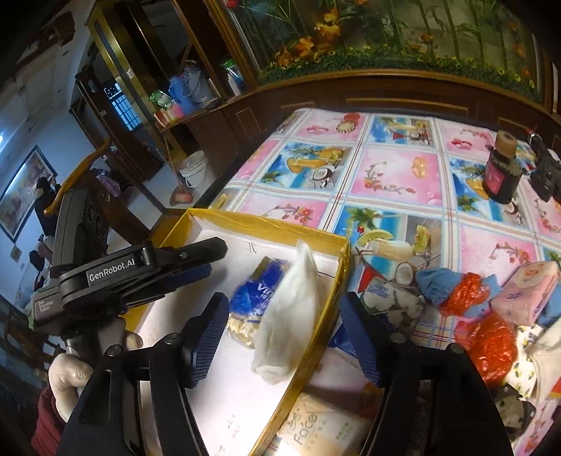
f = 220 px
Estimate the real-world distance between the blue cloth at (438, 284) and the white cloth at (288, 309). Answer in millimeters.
Roughly 127 millimeters.
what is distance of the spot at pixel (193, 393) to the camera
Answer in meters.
Roughly 0.174 meters.
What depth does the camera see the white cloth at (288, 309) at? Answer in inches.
Roughly 6.2 inches.
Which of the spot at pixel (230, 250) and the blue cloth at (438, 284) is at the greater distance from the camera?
The spot at pixel (230, 250).
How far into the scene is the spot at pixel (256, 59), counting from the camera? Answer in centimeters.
Roughly 98.4 centimeters.
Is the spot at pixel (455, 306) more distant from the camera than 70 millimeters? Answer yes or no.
Yes.
